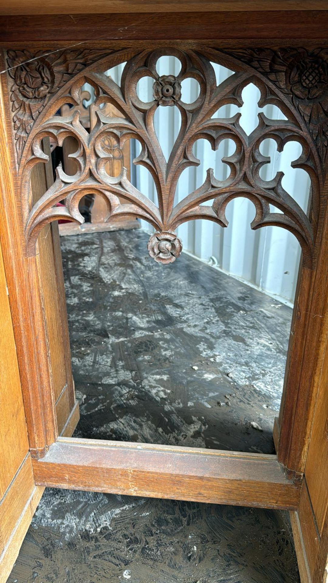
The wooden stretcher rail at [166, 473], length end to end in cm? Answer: 57 centimeters
